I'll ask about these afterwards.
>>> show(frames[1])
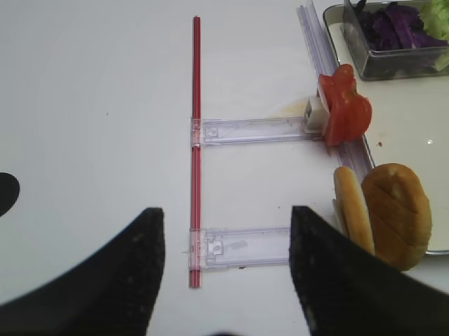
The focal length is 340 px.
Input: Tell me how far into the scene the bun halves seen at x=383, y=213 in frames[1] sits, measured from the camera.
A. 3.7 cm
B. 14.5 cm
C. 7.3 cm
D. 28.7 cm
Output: D.
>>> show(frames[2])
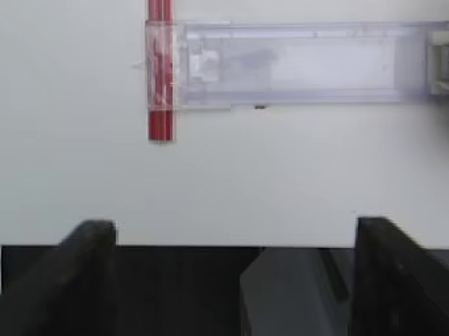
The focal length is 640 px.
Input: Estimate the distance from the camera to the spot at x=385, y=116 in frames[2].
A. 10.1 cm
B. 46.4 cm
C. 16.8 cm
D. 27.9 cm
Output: D.
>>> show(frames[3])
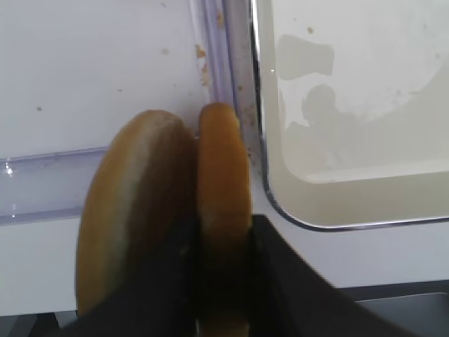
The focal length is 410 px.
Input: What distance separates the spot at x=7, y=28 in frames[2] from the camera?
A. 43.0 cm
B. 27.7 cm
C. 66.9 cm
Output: B.
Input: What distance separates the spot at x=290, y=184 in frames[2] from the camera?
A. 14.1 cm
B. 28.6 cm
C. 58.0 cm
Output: B.
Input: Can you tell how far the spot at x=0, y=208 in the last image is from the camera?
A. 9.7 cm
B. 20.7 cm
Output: B.
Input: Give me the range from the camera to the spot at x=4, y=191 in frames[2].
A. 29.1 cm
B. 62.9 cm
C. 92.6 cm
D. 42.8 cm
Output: A.
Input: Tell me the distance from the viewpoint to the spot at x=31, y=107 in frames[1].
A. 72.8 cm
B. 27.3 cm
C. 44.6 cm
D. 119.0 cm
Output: C.
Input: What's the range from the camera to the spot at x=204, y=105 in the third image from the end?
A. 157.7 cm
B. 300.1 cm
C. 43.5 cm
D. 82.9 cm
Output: C.
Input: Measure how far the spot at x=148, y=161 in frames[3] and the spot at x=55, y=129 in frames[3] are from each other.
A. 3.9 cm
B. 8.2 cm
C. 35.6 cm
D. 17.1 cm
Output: B.
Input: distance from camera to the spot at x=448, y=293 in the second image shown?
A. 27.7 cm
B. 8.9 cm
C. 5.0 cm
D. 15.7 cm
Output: B.
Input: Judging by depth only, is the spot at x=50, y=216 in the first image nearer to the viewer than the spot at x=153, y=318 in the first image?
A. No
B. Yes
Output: A.
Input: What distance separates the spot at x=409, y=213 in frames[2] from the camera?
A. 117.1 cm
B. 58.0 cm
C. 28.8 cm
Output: C.
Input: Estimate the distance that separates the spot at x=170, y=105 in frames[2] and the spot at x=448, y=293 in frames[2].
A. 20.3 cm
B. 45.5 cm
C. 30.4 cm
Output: A.
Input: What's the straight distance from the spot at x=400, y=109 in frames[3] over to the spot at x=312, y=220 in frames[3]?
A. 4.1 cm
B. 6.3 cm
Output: B.
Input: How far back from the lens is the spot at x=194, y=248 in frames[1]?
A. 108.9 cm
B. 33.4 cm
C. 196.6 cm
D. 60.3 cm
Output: B.
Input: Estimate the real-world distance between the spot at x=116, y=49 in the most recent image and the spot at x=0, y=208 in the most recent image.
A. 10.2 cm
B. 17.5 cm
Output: A.
